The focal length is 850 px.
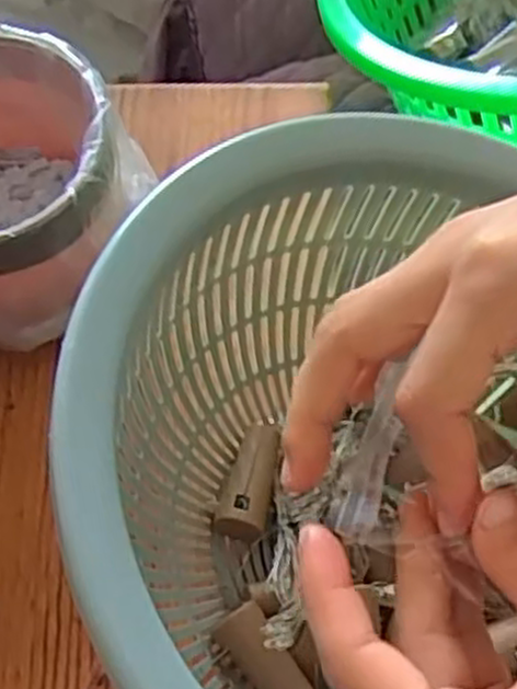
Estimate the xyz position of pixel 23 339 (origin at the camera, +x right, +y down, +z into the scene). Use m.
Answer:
(-0.112, -0.001, 0.409)

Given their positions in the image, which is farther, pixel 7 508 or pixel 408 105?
pixel 408 105

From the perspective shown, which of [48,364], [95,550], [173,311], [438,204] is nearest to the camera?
[95,550]

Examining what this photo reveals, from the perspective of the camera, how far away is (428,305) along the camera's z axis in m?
0.220

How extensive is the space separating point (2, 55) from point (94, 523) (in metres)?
0.269

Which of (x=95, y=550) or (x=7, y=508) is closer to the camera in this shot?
(x=95, y=550)

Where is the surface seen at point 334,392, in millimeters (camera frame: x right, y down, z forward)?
(20, 13, 224)

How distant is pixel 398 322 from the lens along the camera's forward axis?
22.1cm

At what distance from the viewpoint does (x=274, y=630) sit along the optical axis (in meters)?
0.302

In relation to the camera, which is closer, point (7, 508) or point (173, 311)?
point (173, 311)

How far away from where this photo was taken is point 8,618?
364mm

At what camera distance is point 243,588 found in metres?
0.344

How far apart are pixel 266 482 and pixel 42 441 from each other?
0.122m

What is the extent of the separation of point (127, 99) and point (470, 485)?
14.36 inches

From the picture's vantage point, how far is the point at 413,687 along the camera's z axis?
18.3 centimetres

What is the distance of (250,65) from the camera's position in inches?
28.61

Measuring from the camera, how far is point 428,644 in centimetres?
20.3

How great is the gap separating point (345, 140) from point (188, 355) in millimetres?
103

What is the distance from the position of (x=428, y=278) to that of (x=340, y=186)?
5.71 inches

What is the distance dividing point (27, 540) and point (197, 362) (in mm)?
118

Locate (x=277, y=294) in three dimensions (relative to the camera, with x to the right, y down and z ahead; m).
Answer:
(0.008, -0.021, 0.380)

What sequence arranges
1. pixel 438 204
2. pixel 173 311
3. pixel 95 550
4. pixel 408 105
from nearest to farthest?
pixel 95 550
pixel 173 311
pixel 438 204
pixel 408 105

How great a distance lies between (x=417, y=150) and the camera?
0.356 meters
